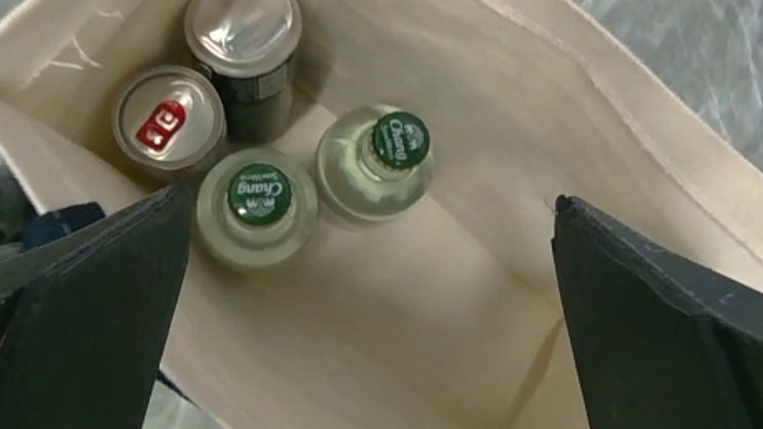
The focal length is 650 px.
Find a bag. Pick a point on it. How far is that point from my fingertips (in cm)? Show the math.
Where the fingertips would meet: pixel (370, 206), depth: about 14.9 cm
Bag: pixel (414, 341), depth: about 44.0 cm
Forward = object depth - fingertip depth = 44.0 - 14.9 = 29.1 cm
Right of the fingertips: about 1.8 cm
Down from the fingertips: about 12.6 cm
Distance = sqrt(forward^2 + right^2 + down^2) = sqrt(29.1^2 + 1.8^2 + 12.6^2) = 31.8 cm
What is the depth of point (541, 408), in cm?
43.4
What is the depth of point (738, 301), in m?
0.09
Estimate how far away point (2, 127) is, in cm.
18.5
